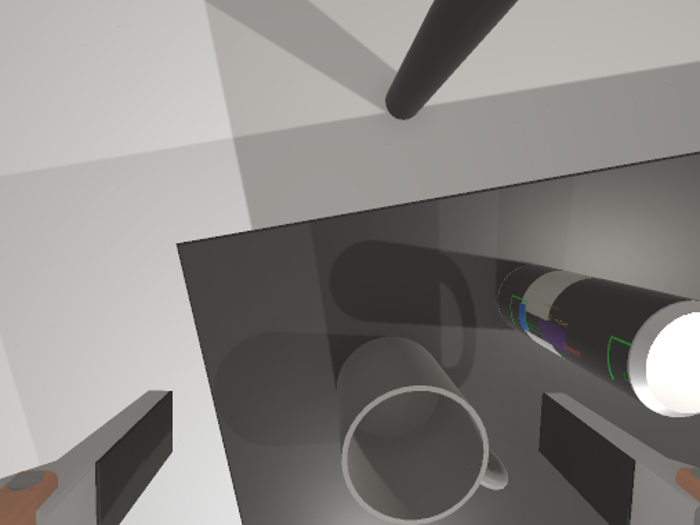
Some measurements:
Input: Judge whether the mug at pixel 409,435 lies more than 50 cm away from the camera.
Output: nope
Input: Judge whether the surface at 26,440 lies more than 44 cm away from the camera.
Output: yep
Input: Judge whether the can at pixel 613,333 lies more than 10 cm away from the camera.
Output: yep
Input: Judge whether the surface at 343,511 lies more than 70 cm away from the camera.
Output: nope
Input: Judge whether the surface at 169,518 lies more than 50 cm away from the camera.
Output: yep
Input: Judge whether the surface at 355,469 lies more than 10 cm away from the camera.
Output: yep
